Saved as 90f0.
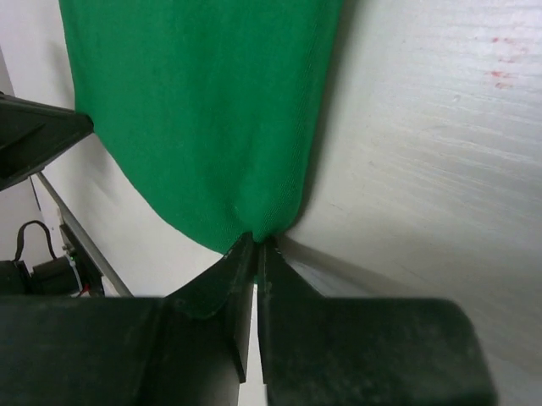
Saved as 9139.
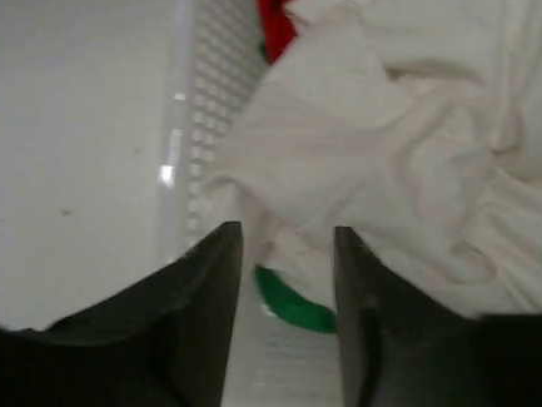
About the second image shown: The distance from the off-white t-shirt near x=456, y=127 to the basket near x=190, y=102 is 0.15 m.
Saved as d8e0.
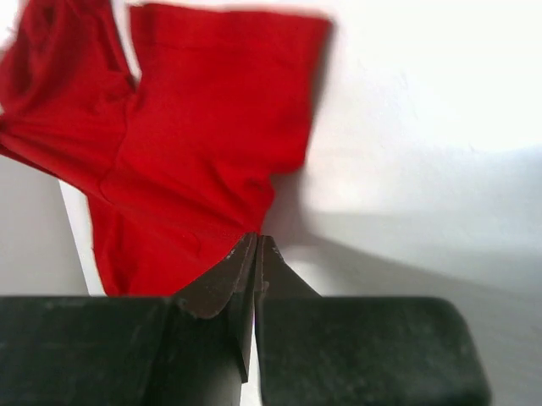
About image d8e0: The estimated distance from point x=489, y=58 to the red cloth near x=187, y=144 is 0.16 m.
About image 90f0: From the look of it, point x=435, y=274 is 0.09 m from the camera.
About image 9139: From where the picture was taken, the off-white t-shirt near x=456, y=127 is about 0.26 m away.
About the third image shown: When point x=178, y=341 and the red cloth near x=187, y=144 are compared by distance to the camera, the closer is point x=178, y=341.
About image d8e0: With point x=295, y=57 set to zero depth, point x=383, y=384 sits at -0.11 m.
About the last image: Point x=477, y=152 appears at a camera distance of 0.10 m.
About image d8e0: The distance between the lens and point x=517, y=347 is 0.10 m.
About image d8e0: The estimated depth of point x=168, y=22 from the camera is 0.21 m.
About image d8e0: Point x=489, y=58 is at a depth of 0.09 m.
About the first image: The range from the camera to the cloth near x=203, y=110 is 0.15 m.
